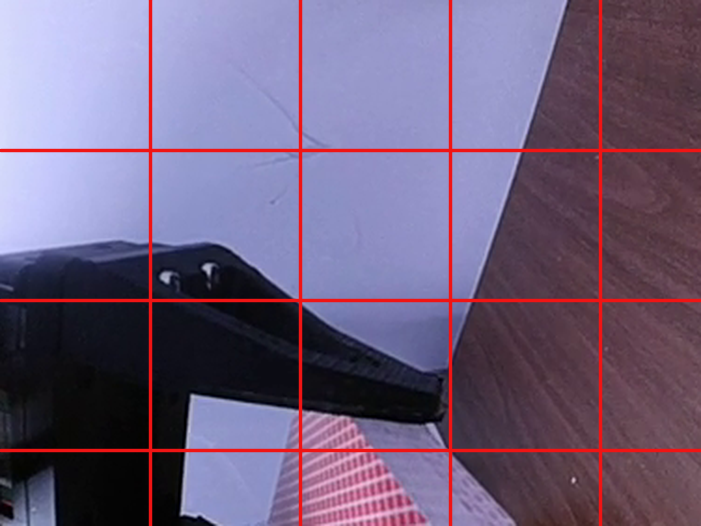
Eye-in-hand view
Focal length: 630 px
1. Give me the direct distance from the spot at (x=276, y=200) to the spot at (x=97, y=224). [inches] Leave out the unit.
6.1
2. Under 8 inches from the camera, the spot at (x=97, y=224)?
Nope.
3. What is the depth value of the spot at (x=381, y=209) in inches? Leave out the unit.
21.6
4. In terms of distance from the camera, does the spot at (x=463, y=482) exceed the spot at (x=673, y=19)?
Nope.
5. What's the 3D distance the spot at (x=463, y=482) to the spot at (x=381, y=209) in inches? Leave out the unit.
17.9
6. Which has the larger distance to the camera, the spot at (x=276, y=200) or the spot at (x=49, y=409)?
spot at (x=276, y=200)
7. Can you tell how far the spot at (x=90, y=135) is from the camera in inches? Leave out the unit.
19.0
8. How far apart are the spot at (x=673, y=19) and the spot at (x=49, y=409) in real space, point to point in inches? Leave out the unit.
14.3
